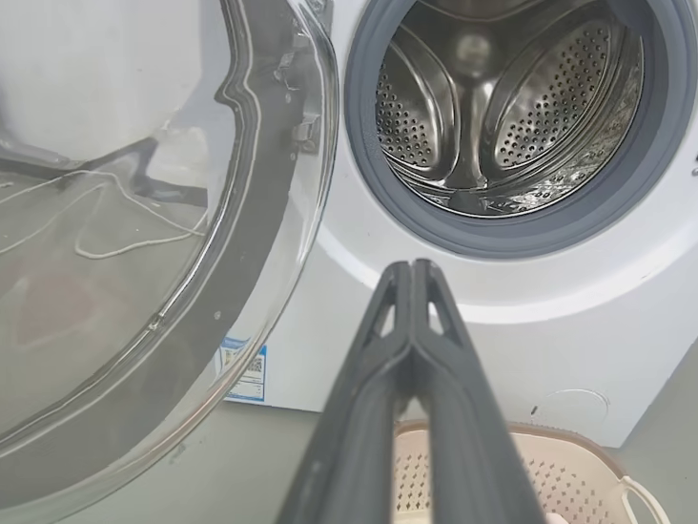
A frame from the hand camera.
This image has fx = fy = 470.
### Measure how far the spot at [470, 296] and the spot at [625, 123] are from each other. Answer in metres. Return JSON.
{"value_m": 0.262}

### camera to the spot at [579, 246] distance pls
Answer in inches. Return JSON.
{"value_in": 20.3}

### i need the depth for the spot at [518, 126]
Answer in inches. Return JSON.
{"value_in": 31.2}

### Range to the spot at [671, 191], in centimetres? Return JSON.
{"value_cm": 46.4}

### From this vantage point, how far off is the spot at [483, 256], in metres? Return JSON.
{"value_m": 0.536}

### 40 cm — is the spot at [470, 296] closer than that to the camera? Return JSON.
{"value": false}

